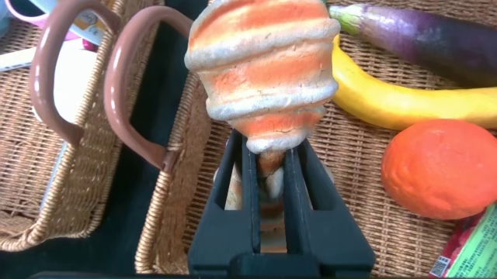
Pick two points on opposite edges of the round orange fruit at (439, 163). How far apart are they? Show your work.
Actual span ≈ 6.8 cm
Edges: (439, 119), (439, 218)
Span in the image = 218 - 119 = 99 px
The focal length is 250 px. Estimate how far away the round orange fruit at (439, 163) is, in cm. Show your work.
Distance = focal length * actual span / span in the image = 250 * 6.8 / 99 = 17.2 cm
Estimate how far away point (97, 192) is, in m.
0.249
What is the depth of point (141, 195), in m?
0.260
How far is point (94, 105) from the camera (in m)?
0.223
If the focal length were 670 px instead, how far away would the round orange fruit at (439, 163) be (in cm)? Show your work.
Distance = focal length * actual span / span in the image = 670 * 6.8 / 99 = 46.0 cm
